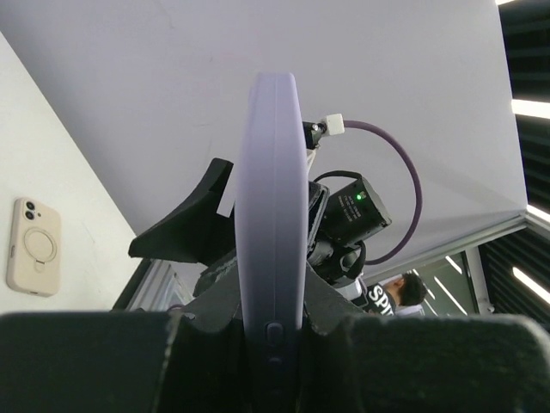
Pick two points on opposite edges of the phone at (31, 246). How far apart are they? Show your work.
Actual size ≈ 7.2 cm
Endpoints: (9, 246), (59, 247)
Apparent size = √((59 - 9)² + (247 - 246)²) = 50 px
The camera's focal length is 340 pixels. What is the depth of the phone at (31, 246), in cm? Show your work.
Depth = focal length × actual size / apparent size = 340 × 7.2 / 50 = 49.0 cm
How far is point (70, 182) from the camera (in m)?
0.643
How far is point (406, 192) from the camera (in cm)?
83.6
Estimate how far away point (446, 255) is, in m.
0.895
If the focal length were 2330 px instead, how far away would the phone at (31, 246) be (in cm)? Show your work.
Depth = focal length × actual size / apparent size = 2330 × 7.2 / 50 = 335.5 cm
